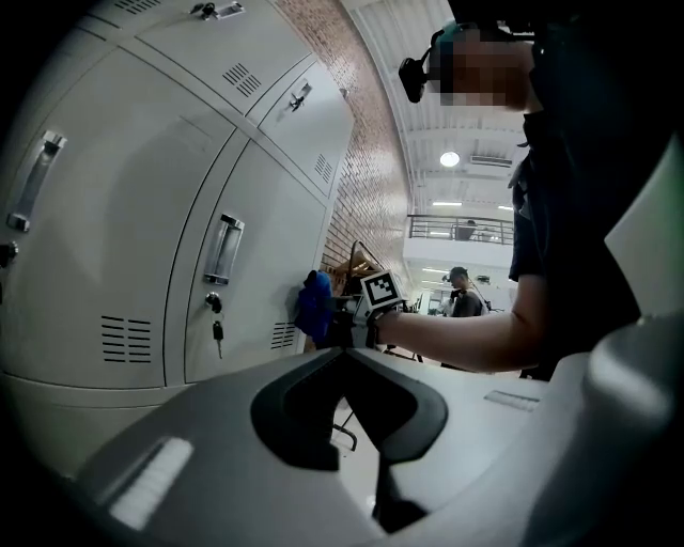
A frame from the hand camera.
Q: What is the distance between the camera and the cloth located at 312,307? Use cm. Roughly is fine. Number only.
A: 36
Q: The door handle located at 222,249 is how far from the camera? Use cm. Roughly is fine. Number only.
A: 21
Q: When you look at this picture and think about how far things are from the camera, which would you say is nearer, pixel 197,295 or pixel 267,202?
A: pixel 197,295
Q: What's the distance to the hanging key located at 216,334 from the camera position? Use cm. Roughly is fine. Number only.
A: 19
